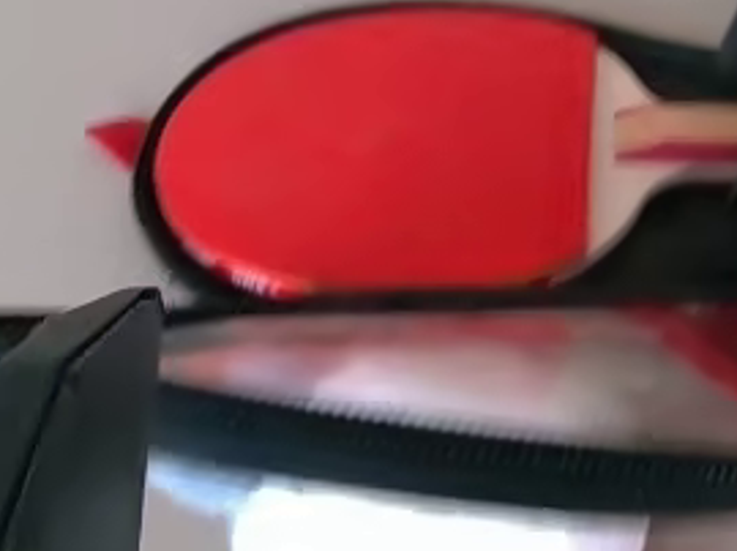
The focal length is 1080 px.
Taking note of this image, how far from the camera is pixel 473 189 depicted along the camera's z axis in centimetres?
34.2

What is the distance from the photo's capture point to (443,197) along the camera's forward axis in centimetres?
34.1

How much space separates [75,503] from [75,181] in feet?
0.962

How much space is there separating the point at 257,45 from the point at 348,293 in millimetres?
135

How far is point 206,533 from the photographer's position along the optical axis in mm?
274

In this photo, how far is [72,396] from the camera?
0.318 feet

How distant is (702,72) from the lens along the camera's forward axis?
380 millimetres

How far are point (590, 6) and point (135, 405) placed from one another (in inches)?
14.05

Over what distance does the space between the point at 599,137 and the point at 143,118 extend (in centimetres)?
16.3

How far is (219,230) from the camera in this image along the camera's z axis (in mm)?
338

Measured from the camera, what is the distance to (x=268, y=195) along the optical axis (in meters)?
0.348

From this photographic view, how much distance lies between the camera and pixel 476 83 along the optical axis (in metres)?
0.379

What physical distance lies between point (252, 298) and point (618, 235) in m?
0.112

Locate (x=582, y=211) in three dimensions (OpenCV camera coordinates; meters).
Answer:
(0.067, -0.020, 0.333)

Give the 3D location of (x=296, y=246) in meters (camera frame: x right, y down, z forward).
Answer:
(-0.022, -0.009, 0.331)

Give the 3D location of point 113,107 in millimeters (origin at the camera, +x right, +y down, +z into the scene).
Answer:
(-95, -62, 402)

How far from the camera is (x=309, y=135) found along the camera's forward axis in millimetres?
366
